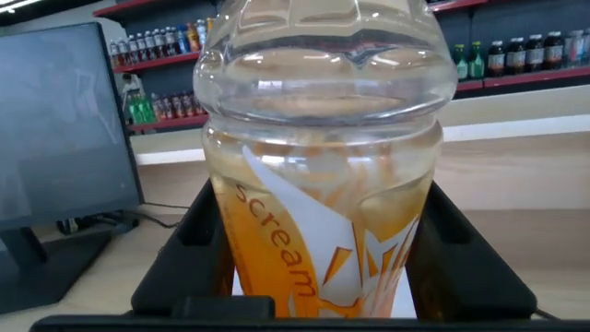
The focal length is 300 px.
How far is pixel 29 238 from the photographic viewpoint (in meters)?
0.48

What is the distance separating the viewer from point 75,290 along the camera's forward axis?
44.4cm

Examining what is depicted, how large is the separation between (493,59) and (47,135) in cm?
172.7

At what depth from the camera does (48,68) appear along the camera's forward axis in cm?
39.1

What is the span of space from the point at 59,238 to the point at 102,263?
167 mm

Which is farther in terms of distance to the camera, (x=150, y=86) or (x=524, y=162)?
(x=150, y=86)

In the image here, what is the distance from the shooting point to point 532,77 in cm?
138.8

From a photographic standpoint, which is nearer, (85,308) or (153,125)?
(85,308)

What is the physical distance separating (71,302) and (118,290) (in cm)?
6.6

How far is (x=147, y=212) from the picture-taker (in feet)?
1.98

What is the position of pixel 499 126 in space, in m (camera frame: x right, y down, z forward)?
(0.211, -0.040, 0.313)

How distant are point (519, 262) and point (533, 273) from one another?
0.73 inches

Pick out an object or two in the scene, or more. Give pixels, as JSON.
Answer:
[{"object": "bottle", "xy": [322, 175]}]

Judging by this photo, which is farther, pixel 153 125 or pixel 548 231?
pixel 153 125

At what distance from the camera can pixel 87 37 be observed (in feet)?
1.28

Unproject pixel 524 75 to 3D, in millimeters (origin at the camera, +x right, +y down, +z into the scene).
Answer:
(1056, -416, 1394)

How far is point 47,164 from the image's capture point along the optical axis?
40.9 cm

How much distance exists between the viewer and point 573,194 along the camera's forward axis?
391mm
